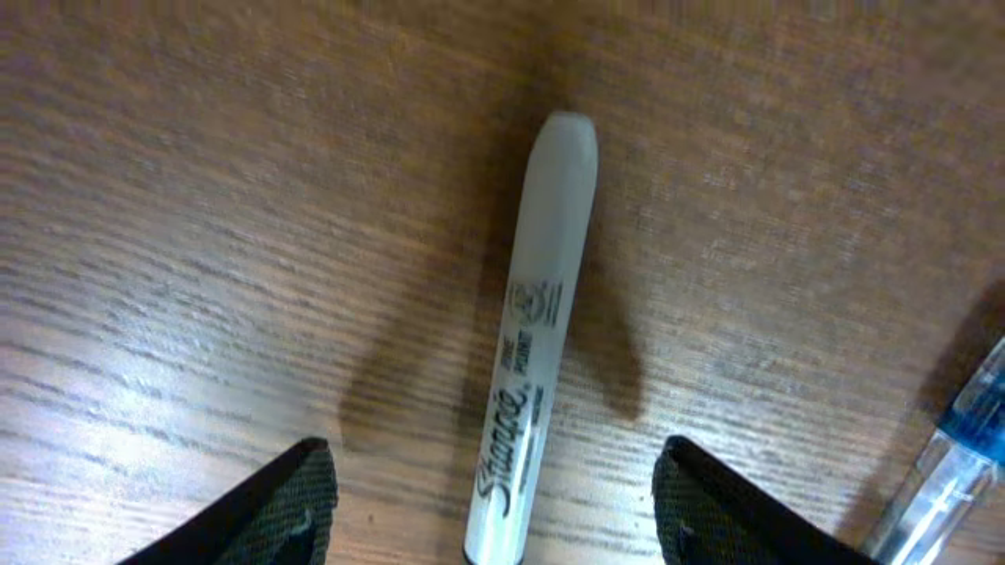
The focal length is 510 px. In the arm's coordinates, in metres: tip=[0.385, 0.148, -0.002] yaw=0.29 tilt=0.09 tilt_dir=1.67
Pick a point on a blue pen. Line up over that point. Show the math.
Blue pen: pixel (953, 477)
Where the gripper would land: (500, 463)
Offset right in the picture ≈ 0.093 m
Offset up in the picture ≈ -0.008 m
Picture right, in the arm's axes = (cos(yaw), sin(yaw)) = (cos(0.29), sin(0.29)) = (0.958, 0.286)
Picture up, in the arm's axes = (-sin(yaw), cos(yaw)) = (-0.286, 0.958)
Move = offset right × picture right + offset up × picture up = 0.093 × (0.958, 0.286) + (-0.008) × (-0.286, 0.958) = (0.091, 0.019) m
New position = tip + move = (0.385, 0.148) + (0.091, 0.019) = (0.476, 0.167) m
Length of the move = √(0.091² + 0.019²) = 0.093 m
Lined up to begin with (within 0.02 m)? 0.093 ≥ 0.02, so no
